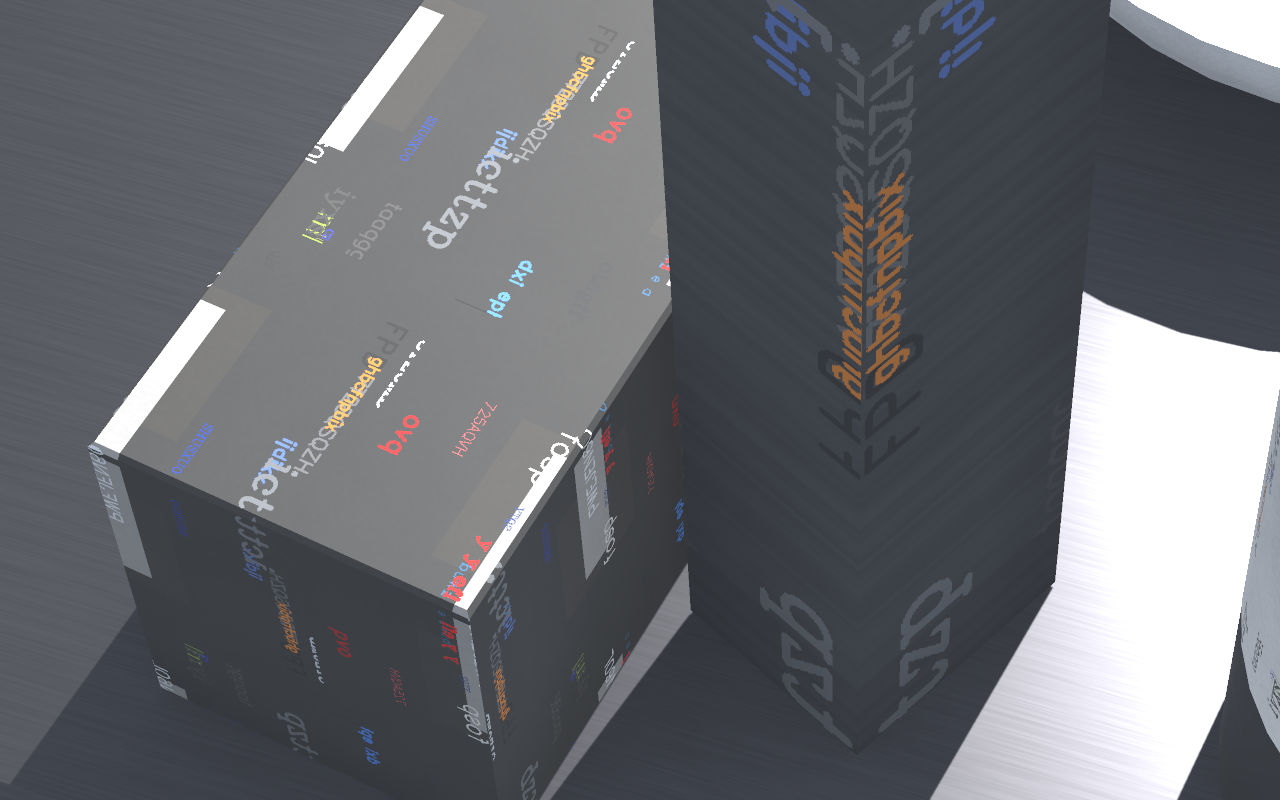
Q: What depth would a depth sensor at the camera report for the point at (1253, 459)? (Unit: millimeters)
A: About 602 mm
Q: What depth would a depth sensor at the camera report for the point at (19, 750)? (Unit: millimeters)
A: About 581 mm
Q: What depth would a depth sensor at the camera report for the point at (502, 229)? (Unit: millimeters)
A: About 546 mm
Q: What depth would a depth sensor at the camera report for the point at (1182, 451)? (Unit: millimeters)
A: About 604 mm
